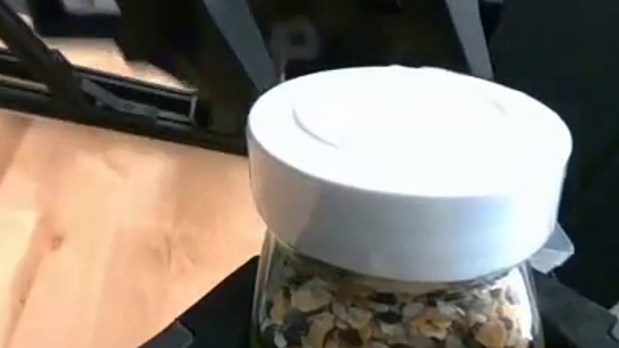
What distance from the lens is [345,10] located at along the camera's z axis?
193 millimetres

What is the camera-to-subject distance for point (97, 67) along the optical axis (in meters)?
0.579

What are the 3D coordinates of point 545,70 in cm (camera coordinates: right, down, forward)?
(58.2, -25.4, 124.6)

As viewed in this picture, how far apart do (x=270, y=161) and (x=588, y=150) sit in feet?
5.011

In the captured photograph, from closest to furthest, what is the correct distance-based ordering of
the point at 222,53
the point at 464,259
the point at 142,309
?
the point at 464,259 → the point at 222,53 → the point at 142,309

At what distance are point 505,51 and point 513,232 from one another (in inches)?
50.68

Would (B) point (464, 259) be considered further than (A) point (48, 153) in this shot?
No

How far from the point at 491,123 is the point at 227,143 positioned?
0.497 metres

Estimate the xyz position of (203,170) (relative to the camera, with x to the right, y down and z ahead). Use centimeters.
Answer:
(-10.6, -0.3, 52.5)

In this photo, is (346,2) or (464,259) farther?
(346,2)

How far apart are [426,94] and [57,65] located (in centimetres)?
47.6

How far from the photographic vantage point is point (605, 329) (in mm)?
70

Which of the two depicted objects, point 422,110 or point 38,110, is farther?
point 38,110

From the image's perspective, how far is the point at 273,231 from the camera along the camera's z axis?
0.229 ft

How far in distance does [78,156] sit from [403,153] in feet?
1.547

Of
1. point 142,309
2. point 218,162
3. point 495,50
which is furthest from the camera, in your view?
point 495,50

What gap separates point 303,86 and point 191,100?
505 mm

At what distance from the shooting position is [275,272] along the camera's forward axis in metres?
0.075

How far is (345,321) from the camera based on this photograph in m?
0.067

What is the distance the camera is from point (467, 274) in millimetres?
62

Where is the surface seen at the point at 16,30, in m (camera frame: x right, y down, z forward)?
(-0.251, -0.122, 0.449)

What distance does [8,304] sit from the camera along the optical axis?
351mm

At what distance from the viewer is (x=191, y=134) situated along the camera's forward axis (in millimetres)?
541
